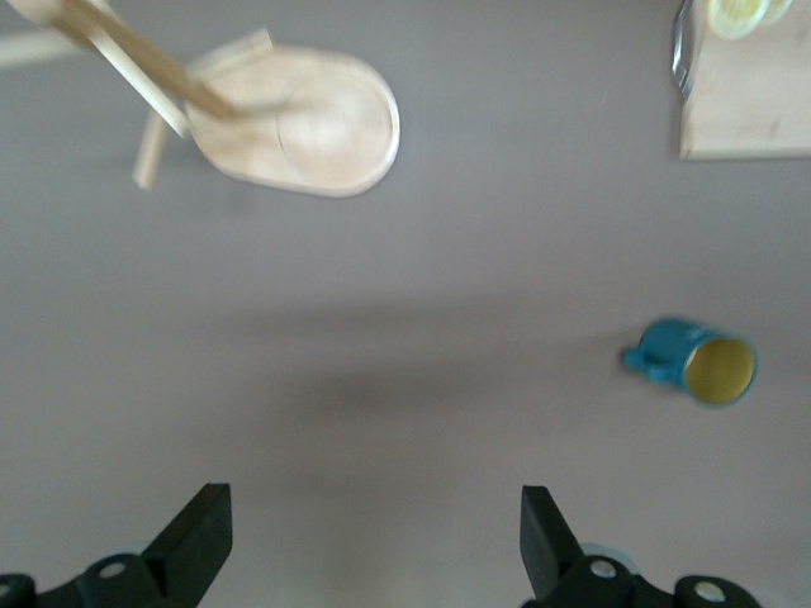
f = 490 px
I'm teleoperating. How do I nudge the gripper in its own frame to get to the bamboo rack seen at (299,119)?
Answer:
You'd move 10.4 centimetres left, 22.8 centimetres up and 36.5 centimetres forward.
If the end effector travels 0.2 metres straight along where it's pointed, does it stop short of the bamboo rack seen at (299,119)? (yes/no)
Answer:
yes
